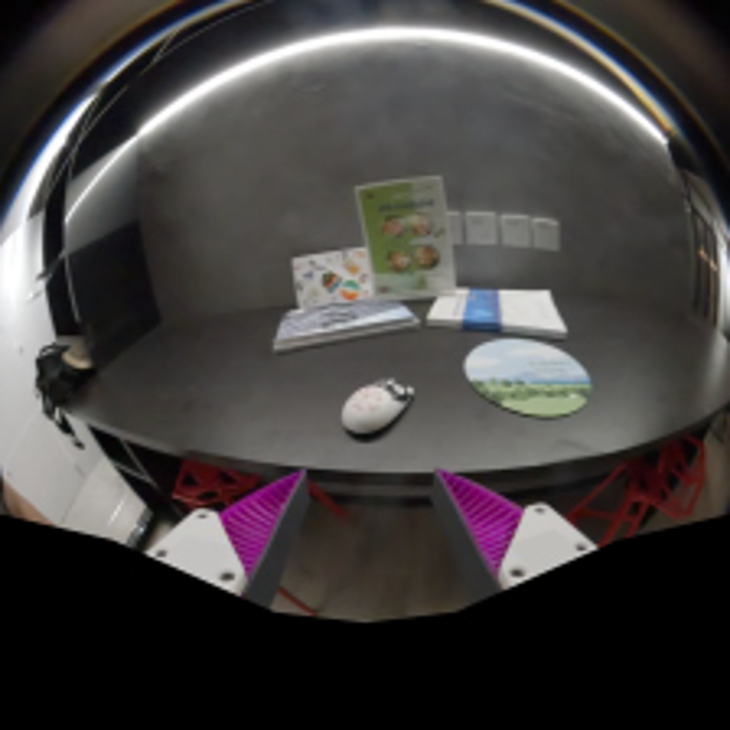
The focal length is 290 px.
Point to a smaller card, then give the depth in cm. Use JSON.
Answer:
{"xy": [330, 278], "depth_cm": 76.2}

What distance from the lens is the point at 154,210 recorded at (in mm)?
734

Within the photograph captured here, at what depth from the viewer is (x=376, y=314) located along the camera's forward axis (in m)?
0.65

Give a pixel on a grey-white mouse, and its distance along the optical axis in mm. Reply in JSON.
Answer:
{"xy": [376, 405], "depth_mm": 334}

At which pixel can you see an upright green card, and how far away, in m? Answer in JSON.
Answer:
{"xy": [405, 236], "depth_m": 0.650}

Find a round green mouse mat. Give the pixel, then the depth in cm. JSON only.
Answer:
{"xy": [529, 379], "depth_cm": 38.0}

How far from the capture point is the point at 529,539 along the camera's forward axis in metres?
0.07

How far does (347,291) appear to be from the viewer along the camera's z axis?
2.528 ft

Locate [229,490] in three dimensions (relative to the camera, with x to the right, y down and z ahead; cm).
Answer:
(-35.9, 33.4, 63.9)

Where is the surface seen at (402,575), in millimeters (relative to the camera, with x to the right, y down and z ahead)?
(165, 941, 1001)

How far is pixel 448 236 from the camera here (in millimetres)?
630

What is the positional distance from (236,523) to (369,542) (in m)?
1.35

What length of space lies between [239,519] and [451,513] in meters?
0.09

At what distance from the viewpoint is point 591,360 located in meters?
0.40

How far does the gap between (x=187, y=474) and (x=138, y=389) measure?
0.913 ft

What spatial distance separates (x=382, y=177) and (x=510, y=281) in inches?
18.12

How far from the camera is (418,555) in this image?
1.08 m

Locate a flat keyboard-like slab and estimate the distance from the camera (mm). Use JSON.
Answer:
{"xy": [343, 324], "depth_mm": 622}

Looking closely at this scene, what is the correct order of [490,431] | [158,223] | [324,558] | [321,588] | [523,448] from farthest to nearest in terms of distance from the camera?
1. [324,558]
2. [321,588]
3. [158,223]
4. [490,431]
5. [523,448]

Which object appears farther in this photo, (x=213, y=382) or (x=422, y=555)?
(x=422, y=555)

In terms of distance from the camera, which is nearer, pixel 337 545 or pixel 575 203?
pixel 575 203

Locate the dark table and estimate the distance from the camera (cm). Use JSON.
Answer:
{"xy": [229, 386], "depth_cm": 47.2}

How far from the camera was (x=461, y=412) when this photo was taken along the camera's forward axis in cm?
34.7
